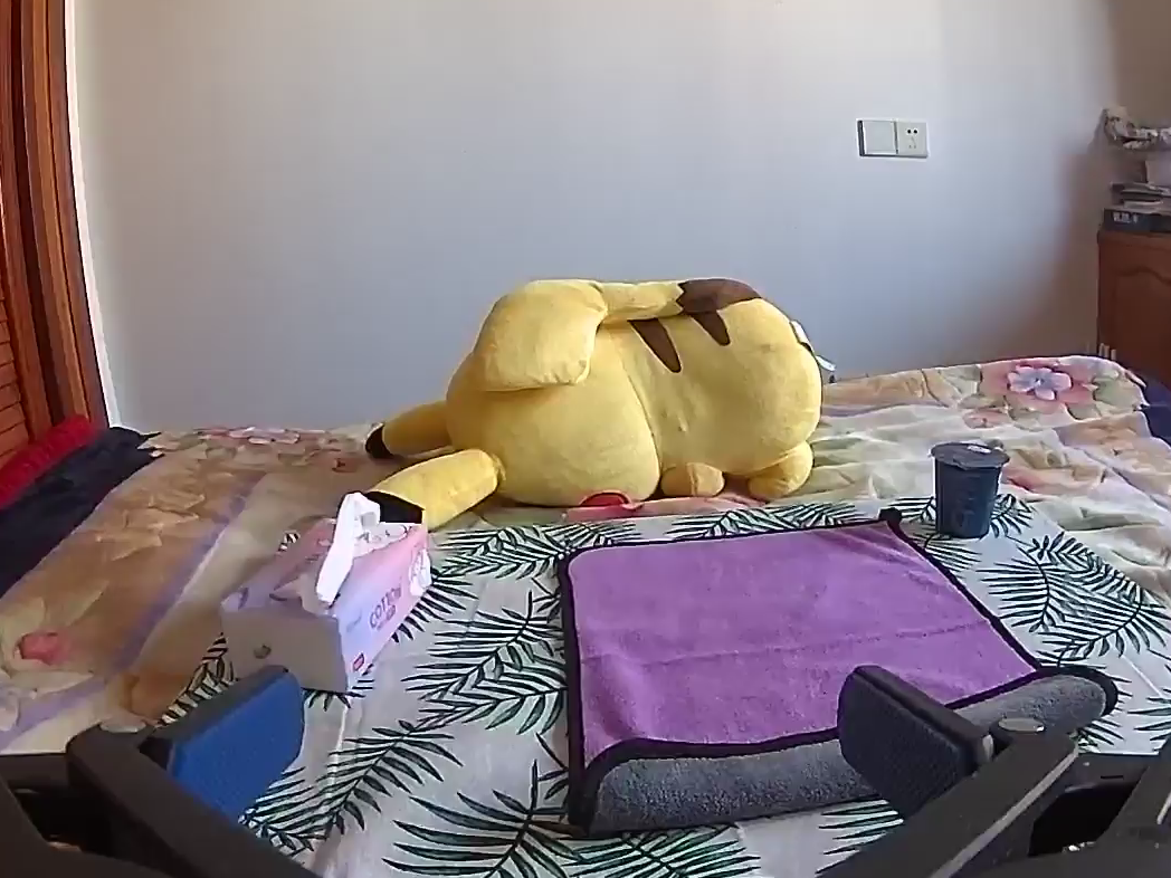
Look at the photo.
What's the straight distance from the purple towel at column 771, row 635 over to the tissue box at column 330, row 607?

10 in

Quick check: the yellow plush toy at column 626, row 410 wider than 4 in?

Yes

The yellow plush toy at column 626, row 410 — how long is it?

15 in

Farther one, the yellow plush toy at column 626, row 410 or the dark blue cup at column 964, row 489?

The yellow plush toy

